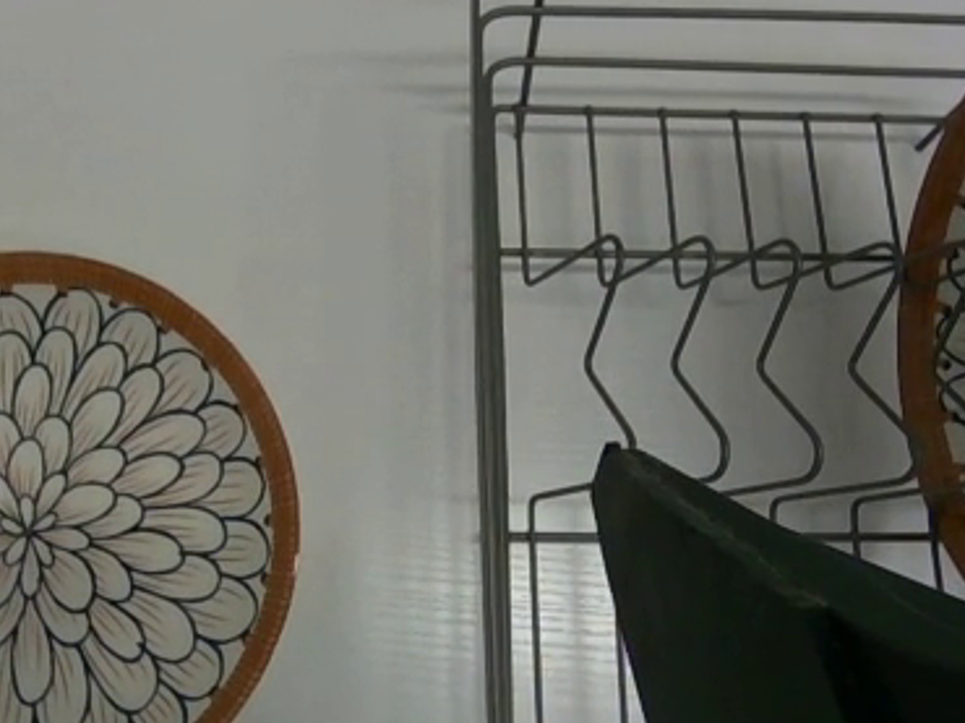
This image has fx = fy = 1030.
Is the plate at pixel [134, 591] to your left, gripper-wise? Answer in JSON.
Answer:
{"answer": true}
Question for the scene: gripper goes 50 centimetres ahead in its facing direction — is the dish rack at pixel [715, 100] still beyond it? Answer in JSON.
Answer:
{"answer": false}
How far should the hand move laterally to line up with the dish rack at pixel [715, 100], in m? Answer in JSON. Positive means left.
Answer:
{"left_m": -0.176}
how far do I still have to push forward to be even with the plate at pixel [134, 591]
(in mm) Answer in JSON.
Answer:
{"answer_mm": 92}
